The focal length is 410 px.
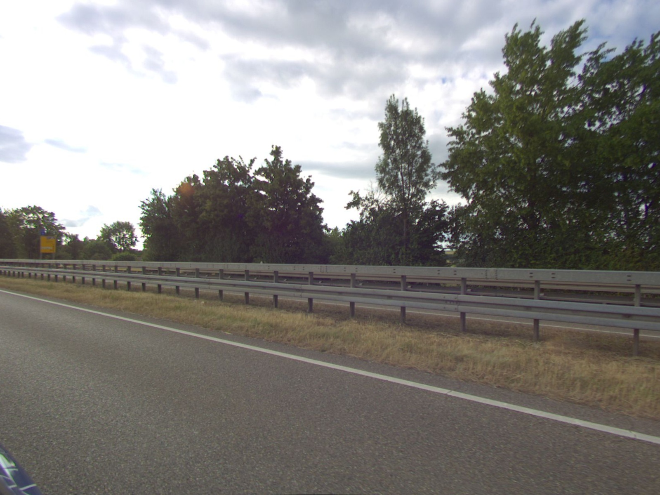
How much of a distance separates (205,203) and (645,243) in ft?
92.2

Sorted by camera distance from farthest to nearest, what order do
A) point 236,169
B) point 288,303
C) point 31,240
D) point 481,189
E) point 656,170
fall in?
point 31,240
point 236,169
point 481,189
point 656,170
point 288,303

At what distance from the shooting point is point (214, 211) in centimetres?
3162

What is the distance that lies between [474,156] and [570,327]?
488 inches

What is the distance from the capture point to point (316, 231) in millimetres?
27326

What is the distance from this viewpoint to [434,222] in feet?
69.4

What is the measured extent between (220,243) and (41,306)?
72.9 feet

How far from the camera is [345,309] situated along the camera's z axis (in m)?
10.7

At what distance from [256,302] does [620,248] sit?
14.0 meters

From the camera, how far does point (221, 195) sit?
1241 inches

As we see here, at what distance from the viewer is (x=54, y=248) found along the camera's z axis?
208ft

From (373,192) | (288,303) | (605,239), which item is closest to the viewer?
(288,303)

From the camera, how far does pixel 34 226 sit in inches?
2683

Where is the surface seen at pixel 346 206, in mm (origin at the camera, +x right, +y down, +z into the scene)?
(971, -2367, 24251)

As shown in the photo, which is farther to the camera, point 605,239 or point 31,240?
point 31,240

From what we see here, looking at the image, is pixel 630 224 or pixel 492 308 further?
pixel 630 224

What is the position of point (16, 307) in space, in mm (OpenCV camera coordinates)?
(-8907, 1642, 11483)

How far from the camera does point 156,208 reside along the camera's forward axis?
38.2m

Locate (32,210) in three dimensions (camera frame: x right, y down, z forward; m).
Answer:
(-52.24, -6.40, 71.09)

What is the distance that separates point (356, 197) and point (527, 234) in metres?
9.52

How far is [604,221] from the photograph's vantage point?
1666 centimetres

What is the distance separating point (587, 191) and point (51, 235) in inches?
2983
